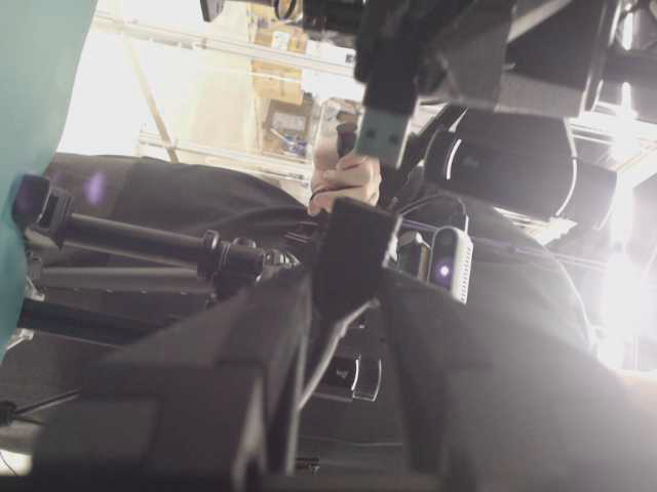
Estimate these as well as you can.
Prompt: Can you see whether point 281,164 or point 140,250 is farther from the camera?
Response: point 281,164

Prompt: I need to know if point 116,72 is closer than 100cm to the camera. Write 1 for yes and 0 for no.
Response: 0

Prompt: Compute the depth of point 134,72 in camera coordinates. Measure in cm. Leave out the unit.
Response: 246

Prompt: What's the depth of point 140,309 in this frame (cm)? Leave out the unit.
Response: 69

Prompt: If I'm looking through this camera, how far away is point 56,274 (cm)? Leave out the unit.
Response: 66

Prompt: Tell me how far into the scene point 152,123 sits, measured from the camera. Measure in cm. Leave out the unit.
Response: 290

Prompt: Calculate the distance from point 134,72 to point 281,164. Measure in cm. Leave out the unit.
Response: 129

